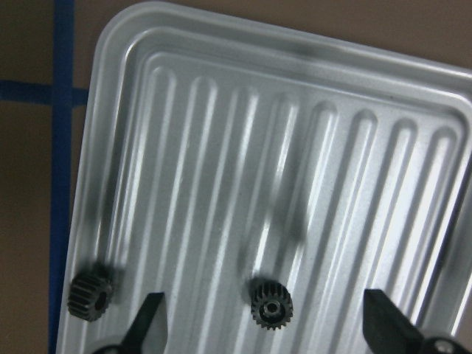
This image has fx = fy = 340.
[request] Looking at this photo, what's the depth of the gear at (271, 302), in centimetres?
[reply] 17.5 centimetres.
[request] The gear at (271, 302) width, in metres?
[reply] 0.021 metres.
